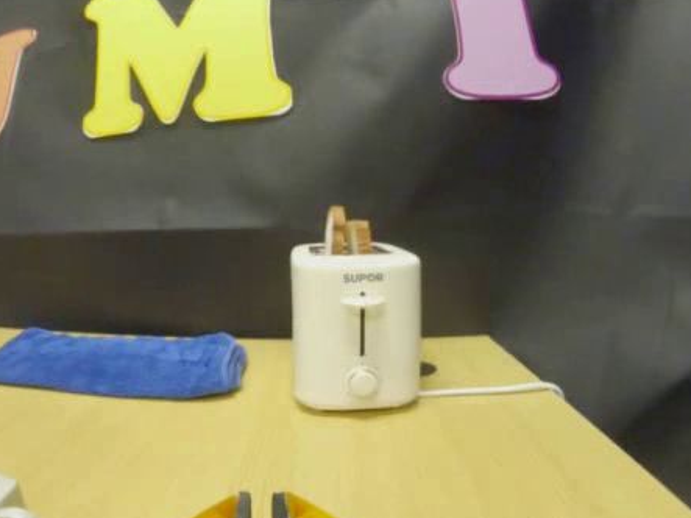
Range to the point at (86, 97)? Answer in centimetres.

70.6

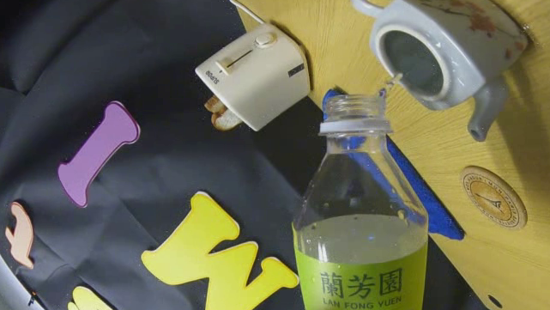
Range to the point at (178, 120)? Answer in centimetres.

65.0

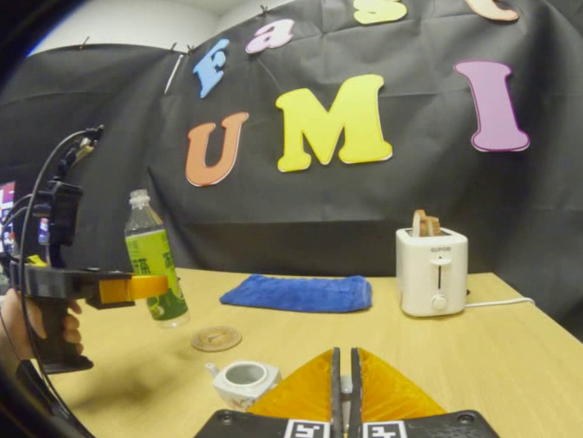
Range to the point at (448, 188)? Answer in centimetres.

55.2

